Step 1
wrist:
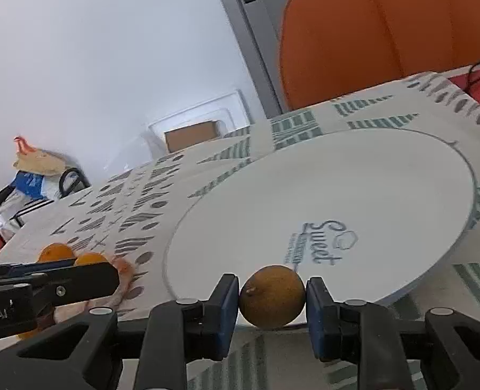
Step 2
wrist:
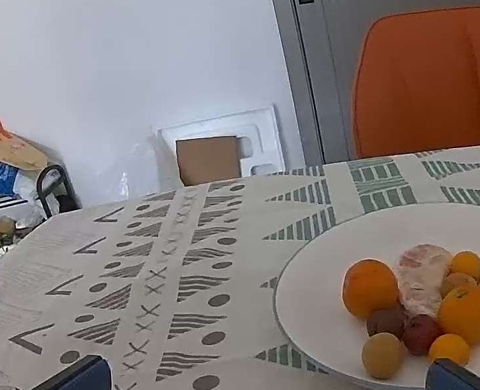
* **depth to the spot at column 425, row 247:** 36 cm.
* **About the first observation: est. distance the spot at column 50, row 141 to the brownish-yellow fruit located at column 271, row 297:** 207 cm.
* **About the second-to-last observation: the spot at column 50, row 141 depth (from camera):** 191 cm.
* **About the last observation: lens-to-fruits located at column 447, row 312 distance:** 28 cm.
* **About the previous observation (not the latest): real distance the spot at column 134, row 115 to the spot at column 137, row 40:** 36 cm.
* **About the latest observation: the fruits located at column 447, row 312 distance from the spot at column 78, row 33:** 184 cm.
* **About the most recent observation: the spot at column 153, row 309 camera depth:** 41 cm.
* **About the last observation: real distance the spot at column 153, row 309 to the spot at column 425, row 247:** 23 cm.
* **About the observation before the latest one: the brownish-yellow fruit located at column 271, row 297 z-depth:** 13 cm.
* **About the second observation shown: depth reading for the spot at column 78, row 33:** 179 cm.
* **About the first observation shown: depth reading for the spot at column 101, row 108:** 182 cm.
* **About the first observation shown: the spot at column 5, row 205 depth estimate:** 186 cm.
